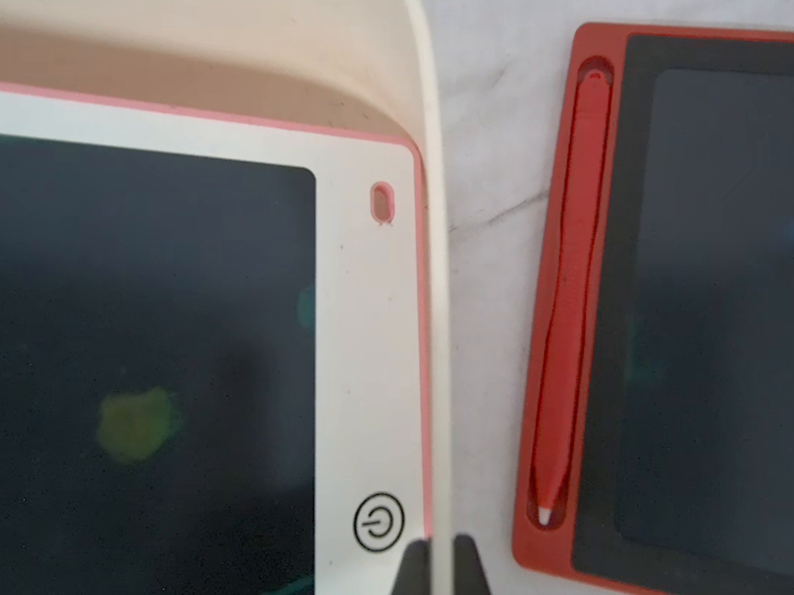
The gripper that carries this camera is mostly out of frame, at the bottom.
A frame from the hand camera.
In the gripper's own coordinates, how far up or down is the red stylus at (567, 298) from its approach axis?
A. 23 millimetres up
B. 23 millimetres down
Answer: A
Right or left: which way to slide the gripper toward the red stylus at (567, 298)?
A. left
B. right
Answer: B
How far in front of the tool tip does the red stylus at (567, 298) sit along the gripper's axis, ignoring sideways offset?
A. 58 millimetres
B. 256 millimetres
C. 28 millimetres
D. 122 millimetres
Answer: A
